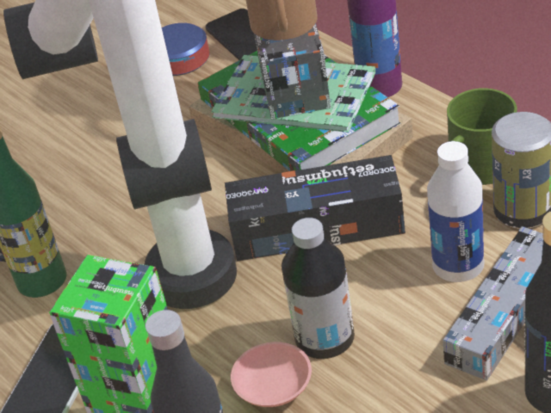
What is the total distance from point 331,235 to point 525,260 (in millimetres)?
225

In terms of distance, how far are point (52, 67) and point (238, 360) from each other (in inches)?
14.51

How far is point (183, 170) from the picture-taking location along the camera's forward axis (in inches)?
49.33

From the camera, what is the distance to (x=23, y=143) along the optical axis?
5.358ft

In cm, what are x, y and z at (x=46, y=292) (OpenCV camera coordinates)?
(-26.3, 9.8, 141.0)

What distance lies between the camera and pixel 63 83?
172.2 centimetres

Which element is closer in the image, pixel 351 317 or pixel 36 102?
pixel 351 317

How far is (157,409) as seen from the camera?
42.70 inches

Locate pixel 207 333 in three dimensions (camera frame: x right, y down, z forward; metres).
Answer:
(-0.073, 0.138, 1.337)

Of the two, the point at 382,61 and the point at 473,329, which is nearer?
the point at 473,329

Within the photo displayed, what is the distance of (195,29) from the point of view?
1.72 m

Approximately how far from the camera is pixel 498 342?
4.033ft

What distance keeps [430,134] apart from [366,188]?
0.628 ft

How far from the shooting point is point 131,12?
110.6cm

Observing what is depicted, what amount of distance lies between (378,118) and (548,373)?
1.425ft

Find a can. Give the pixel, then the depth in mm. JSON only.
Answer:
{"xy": [185, 47], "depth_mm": 1685}

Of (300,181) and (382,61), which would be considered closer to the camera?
(300,181)

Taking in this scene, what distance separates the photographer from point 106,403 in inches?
45.90
